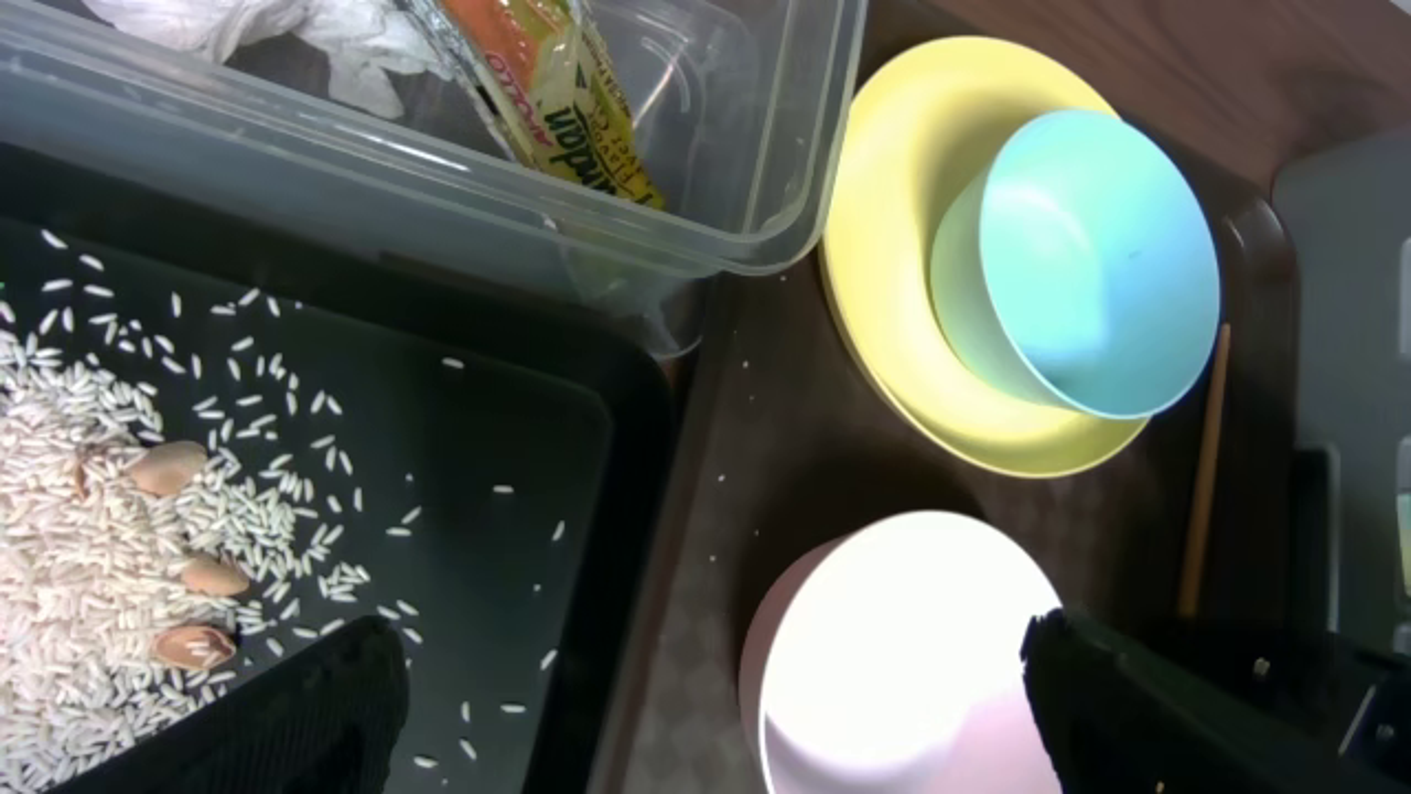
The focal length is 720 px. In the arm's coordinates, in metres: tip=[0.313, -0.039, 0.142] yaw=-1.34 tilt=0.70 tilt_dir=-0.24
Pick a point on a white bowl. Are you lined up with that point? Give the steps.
White bowl: pixel (885, 704)
Going straight down, the gripper lands at: (542, 568)
Gap right in the picture ≈ 0.127 m
Gap up in the picture ≈ -0.051 m
Picture right, in the arm's axes = (cos(yaw), sin(yaw)) = (cos(-1.34), sin(-1.34)) = (0.229, -0.973)
Picture up, in the arm's axes = (-sin(yaw), cos(yaw)) = (0.973, 0.229)
Move = gap right · picture right + gap up · picture up = 0.127 · (0.229, -0.973) + (-0.051) · (0.973, 0.229) = (-0.021, -0.135) m
Target = tip + move = (0.313, -0.039) + (-0.021, -0.135) = (0.292, -0.174) m
Length of the move = √((-0.021)² + (-0.135)²) = 0.137 m
Lined up (within 0.02 m)? 0.137 ≥ 0.02, so no
